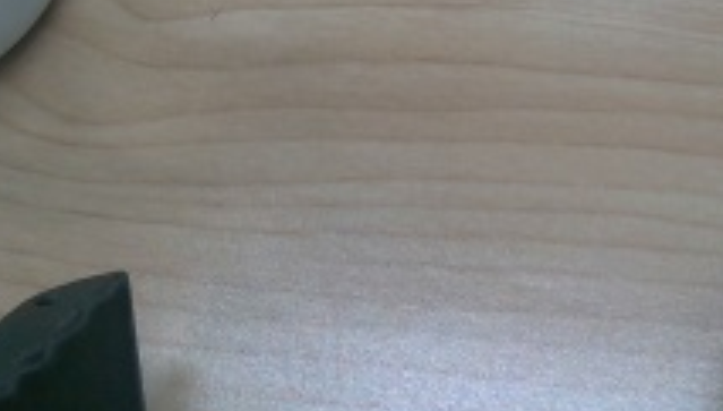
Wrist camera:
How far is the surface at (49, 385) from where the picture was taken?
[a] 6.8 centimeters [b] 24.4 centimeters [c] 3.6 centimeters [d] 12.9 centimeters
Answer:
[a] 6.8 centimeters
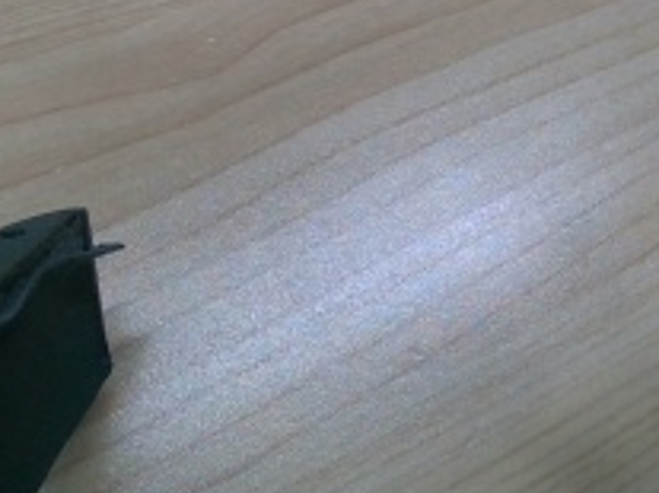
How far is the surface at (93, 112) from where the picture was taken?
[a] 22.6 centimeters [b] 12.6 centimeters [c] 7.0 centimeters [d] 40.6 centimeters
Answer:
[b] 12.6 centimeters
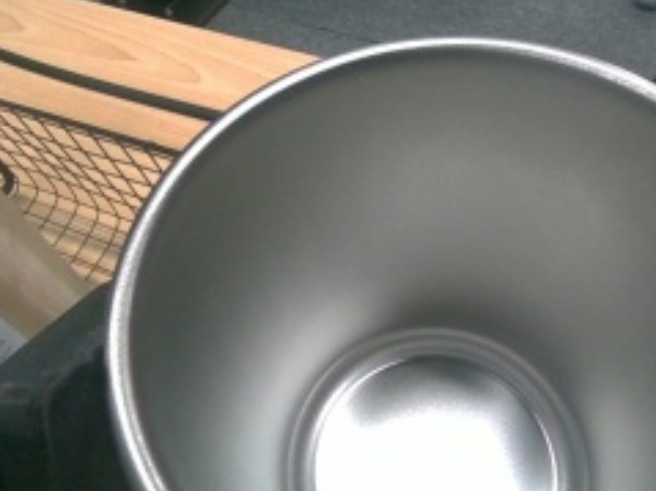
How far is the surface at (646, 61) from where the picture was taken?
[a] 457.2 centimeters [b] 119.4 centimeters [c] 233.7 centimeters
Answer:
[b] 119.4 centimeters
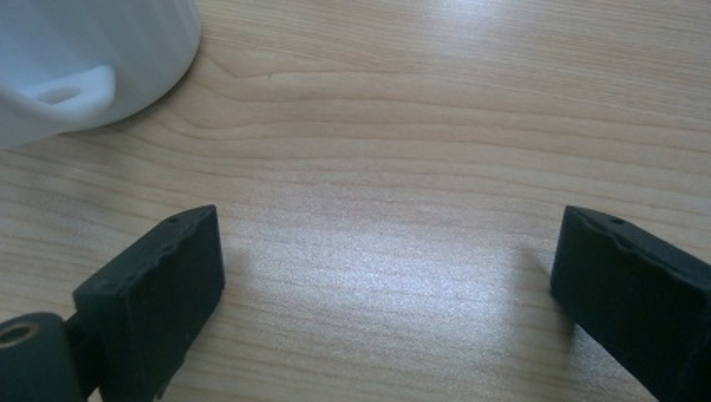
How far is the surface at (232, 44) from where the picture was taken?
[a] 7.2 centimeters [b] 14.3 centimeters
Answer:
[b] 14.3 centimeters
